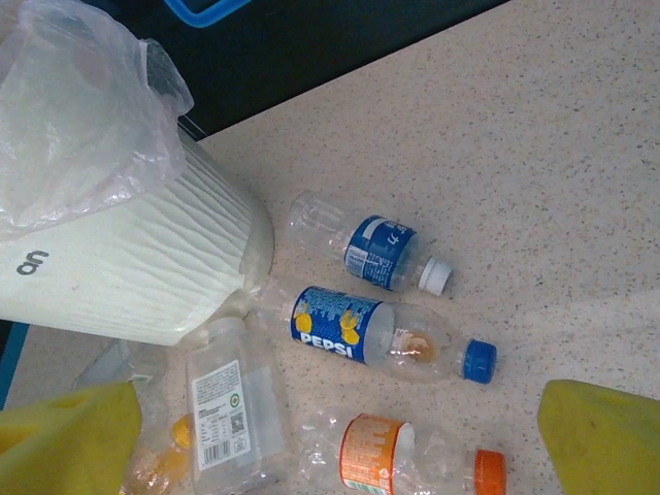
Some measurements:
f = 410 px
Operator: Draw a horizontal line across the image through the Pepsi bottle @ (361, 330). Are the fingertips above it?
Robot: no
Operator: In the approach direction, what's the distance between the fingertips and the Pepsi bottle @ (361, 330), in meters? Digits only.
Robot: 0.199
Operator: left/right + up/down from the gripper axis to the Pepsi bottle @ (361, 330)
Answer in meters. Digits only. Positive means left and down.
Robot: [-0.022, 0.131]
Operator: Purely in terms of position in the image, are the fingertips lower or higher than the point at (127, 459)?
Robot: higher
